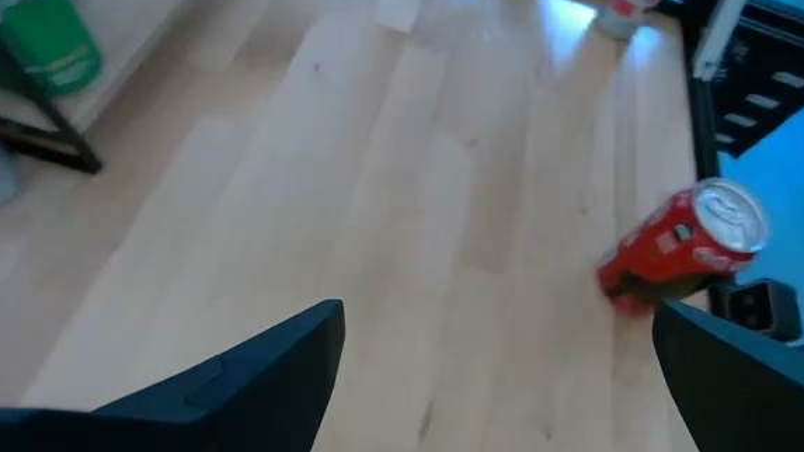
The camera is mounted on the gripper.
**For someone behind the camera facing the same way, is the green can seen at (44, 32) on their left-hand side?**
Yes

**Scanning the picture left to right like English text, which would you reach first, the green can seen at (44, 32) or the red Coca-Cola can seen at (698, 240)?**
The green can

**Should a centred tool travel away from or towards the left side of the frame to grab the red Coca-Cola can seen at (698, 240)?**
Away from

**Sweeping your gaze up the frame from its lower edge, which would you notice first, the red Coca-Cola can seen at (698, 240) or the green can seen at (44, 32)?**
The red Coca-Cola can

